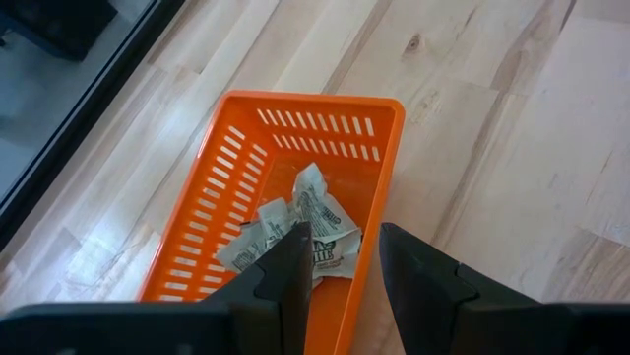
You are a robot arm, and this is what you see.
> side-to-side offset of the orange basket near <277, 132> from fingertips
1.5 inches to the left
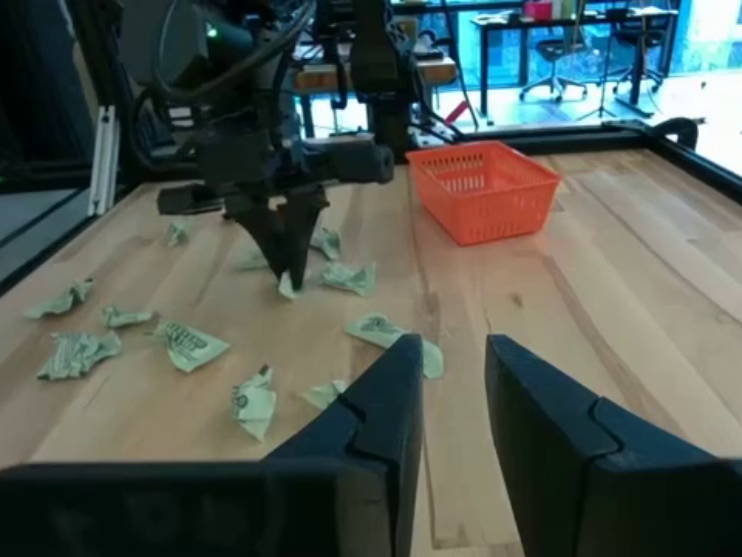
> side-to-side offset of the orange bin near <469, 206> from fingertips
1.4 inches to the right
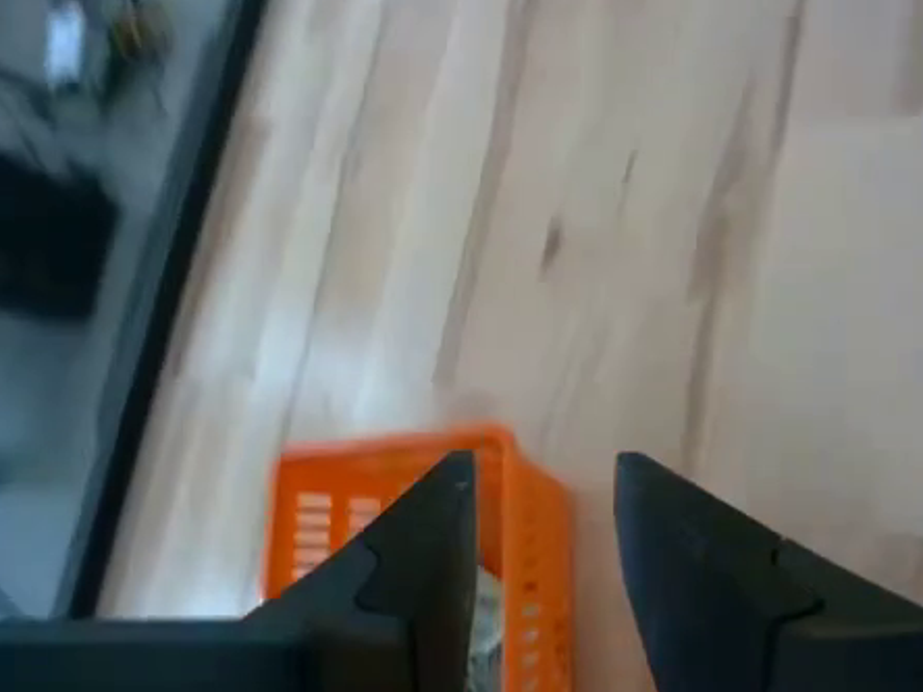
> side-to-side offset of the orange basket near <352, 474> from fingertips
2.5 inches to the left
